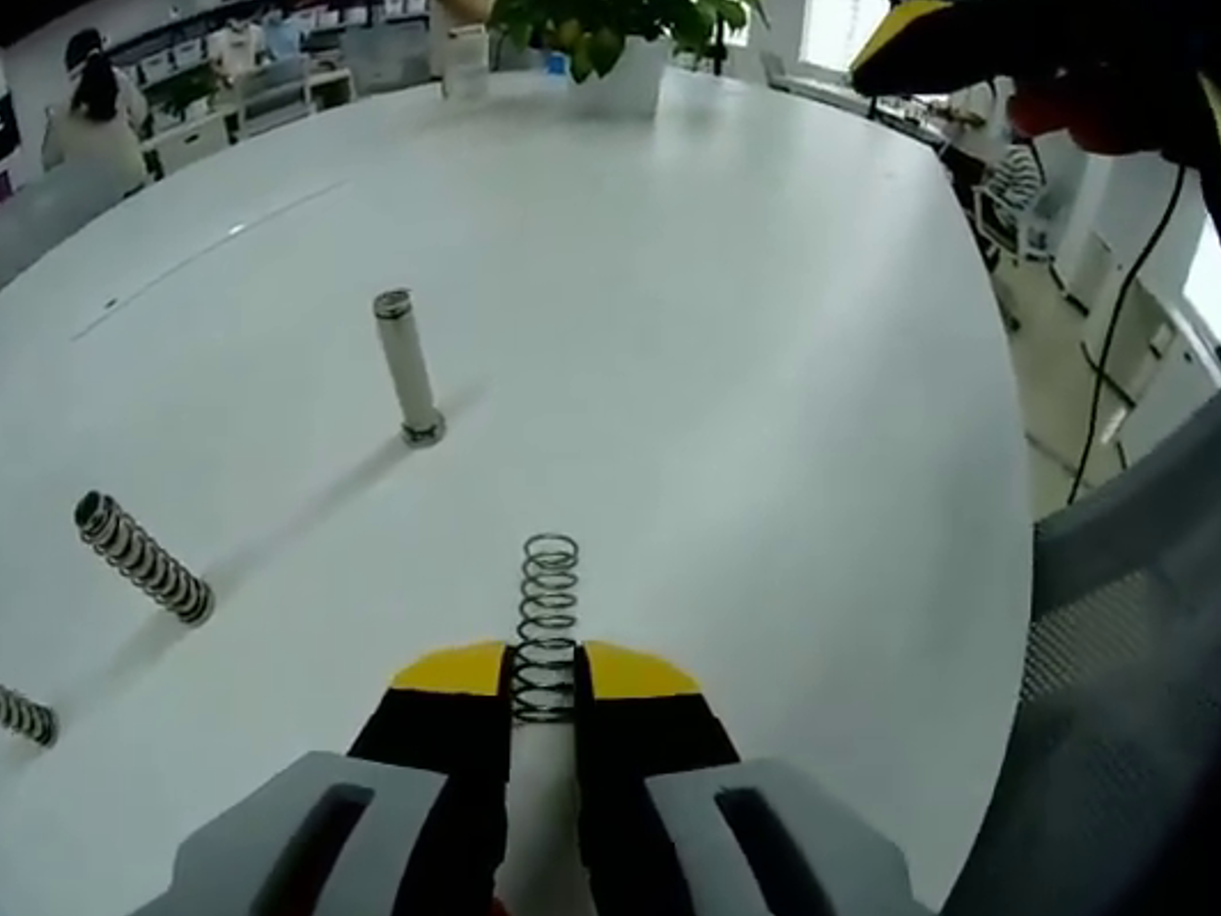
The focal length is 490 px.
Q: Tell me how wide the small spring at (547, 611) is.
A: About 1.6 cm across.
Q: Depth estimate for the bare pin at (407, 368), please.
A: Estimated at 15.0 cm.
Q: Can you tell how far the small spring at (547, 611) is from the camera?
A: About 13.0 cm.
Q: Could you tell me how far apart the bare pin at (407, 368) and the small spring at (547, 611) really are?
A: 8.6 cm
